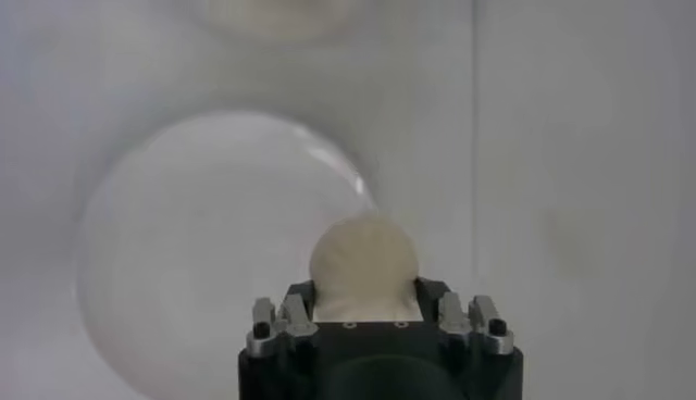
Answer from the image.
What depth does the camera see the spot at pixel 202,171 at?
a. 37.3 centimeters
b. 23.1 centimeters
a
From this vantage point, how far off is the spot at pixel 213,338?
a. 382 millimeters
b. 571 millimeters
a
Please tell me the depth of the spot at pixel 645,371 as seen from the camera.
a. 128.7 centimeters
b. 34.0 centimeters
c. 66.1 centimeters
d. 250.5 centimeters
c
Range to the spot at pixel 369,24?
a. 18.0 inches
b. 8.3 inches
a
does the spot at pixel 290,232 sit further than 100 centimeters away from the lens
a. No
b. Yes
a
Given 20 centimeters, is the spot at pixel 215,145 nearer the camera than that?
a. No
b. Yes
a
